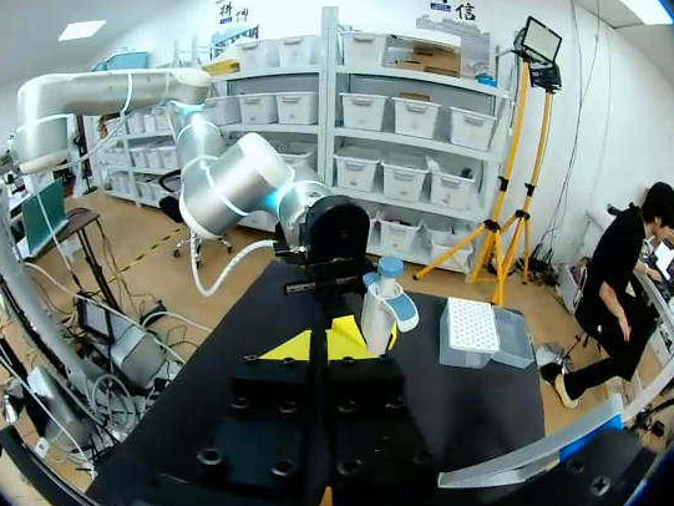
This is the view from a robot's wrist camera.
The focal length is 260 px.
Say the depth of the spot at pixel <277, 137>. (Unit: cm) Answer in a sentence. The camera is separated from the spot at pixel <277, 137> by 215.2 centimetres.
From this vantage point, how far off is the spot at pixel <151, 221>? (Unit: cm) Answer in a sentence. The spot at pixel <151, 221> has a depth from the camera of 237.6 centimetres.
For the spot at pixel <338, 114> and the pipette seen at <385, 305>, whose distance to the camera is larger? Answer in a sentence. Of the spot at pixel <338, 114> and the pipette seen at <385, 305>, the one sitting further away is the spot at pixel <338, 114>.
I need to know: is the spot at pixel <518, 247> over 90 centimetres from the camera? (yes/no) Yes.
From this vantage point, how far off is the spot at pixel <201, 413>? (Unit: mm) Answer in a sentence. The spot at pixel <201, 413> is at a depth of 328 millimetres.
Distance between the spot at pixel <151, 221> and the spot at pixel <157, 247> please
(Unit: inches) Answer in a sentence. The distance separating the spot at pixel <151, 221> and the spot at pixel <157, 247> is roughly 25.8 inches.
